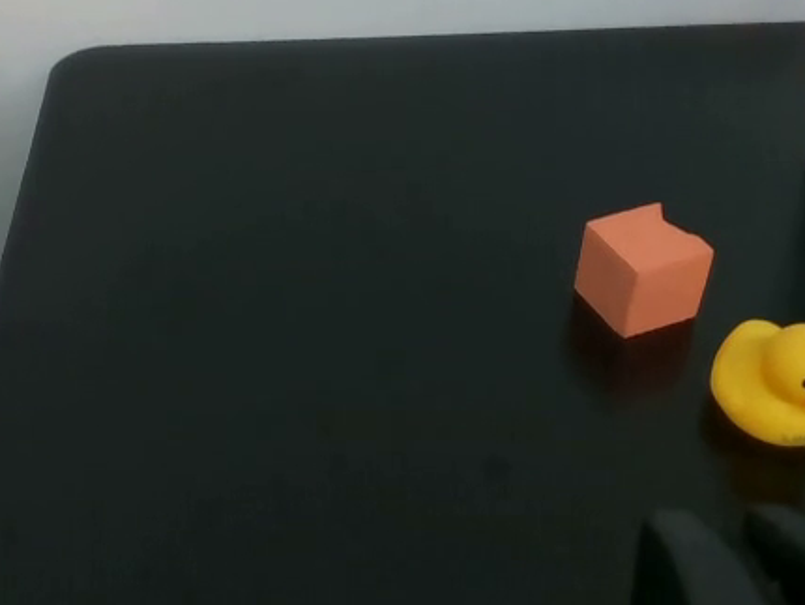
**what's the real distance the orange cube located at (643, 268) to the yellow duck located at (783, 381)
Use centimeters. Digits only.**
7.1

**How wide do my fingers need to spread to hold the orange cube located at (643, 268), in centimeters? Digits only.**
6.1

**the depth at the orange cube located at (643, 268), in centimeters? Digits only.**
47.2

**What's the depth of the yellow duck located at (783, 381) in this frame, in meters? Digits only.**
0.433

